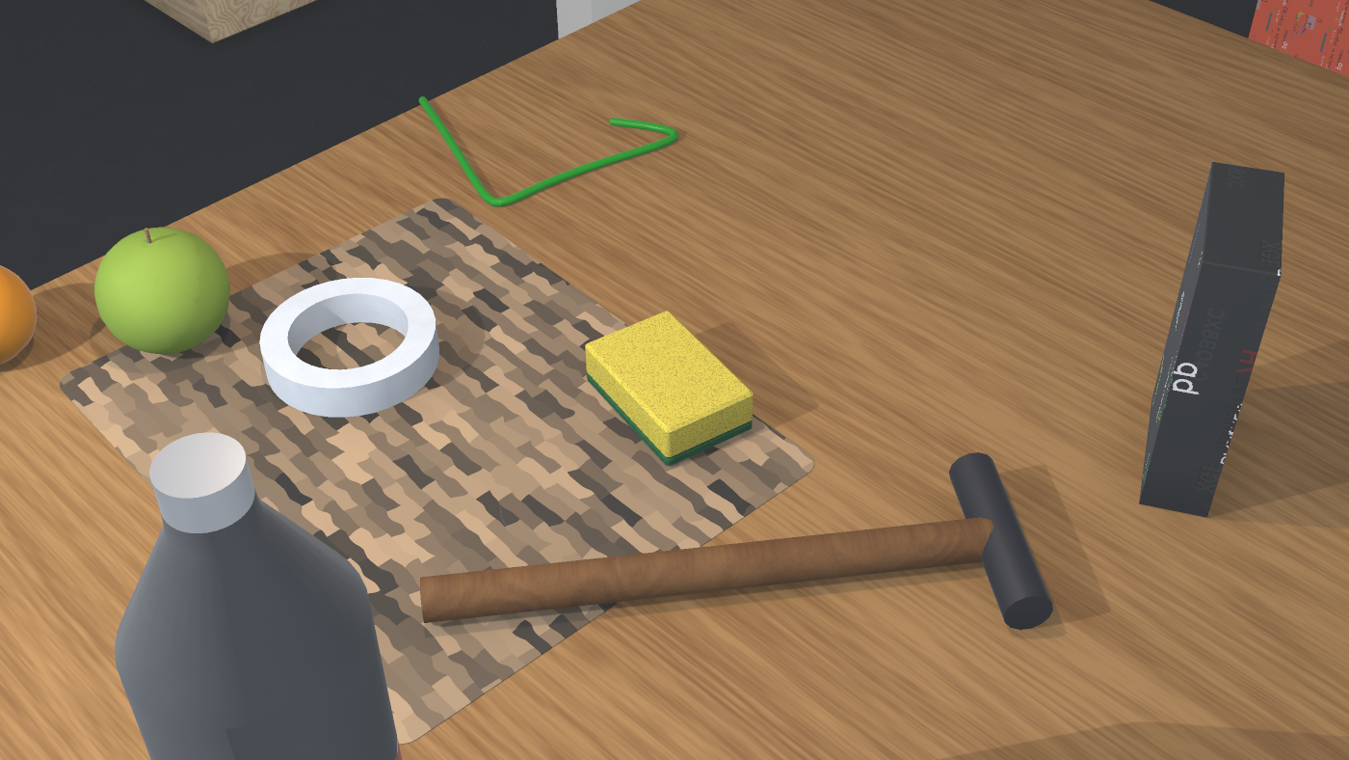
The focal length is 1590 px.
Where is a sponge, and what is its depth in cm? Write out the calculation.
Pixel: (669, 388)
Endpoints: (628, 424), (708, 349)
Apparent size = √((708 - 628)² + (424 - 349)²) = 110 px
Actual size ≈ 6.9 cm
Distance from the camera = focal length × actual size / apparent size = 1590 × 6.9 / 110 = 99.7 cm
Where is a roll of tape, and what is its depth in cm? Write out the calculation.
Pixel: (356, 383)
Endpoints: (264, 364), (436, 330)
Apparent size = √((436 - 264)² + (364 - 330)²) = 175 px
Actual size ≈ 10.8 cm
Distance from the camera = focal length × actual size / apparent size = 1590 × 10.8 / 175 = 98.1 cm
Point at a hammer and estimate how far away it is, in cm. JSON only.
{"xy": [774, 563], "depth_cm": 85.8}
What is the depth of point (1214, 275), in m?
0.807
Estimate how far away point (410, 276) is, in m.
1.089
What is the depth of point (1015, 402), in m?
0.988
